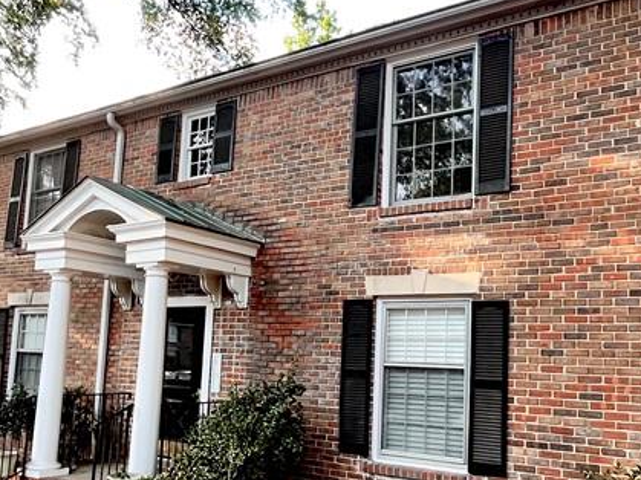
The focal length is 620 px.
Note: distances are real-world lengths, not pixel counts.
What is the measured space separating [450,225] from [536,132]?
1255mm

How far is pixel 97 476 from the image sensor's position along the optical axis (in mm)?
7444

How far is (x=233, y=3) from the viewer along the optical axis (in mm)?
11317

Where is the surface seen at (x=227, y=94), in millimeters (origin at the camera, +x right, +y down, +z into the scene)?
(-1299, -1971, 8902)

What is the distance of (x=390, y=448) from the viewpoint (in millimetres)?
6594

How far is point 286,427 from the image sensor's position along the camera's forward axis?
21.0 ft

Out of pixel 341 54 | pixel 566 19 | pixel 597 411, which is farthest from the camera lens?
pixel 341 54

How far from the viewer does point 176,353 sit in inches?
342

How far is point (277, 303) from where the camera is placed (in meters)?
7.67

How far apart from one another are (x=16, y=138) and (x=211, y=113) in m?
4.13

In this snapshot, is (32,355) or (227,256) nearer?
(227,256)

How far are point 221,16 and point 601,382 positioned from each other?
29.2ft

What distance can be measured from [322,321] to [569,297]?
2.76 m

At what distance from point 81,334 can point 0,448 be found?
7.04ft

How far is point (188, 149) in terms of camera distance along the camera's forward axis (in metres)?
9.35

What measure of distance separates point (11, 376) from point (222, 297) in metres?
4.96

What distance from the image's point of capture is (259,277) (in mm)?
7897

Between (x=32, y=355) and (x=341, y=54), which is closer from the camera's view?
(x=341, y=54)

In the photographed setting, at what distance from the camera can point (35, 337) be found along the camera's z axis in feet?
33.7

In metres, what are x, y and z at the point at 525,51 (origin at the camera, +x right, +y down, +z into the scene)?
(2.14, -1.92, 6.74)

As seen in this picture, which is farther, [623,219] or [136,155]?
[136,155]

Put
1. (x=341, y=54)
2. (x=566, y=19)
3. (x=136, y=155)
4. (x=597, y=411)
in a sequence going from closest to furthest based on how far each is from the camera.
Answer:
(x=597, y=411), (x=566, y=19), (x=341, y=54), (x=136, y=155)

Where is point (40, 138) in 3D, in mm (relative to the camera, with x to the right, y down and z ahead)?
(-4852, -1691, 10988)
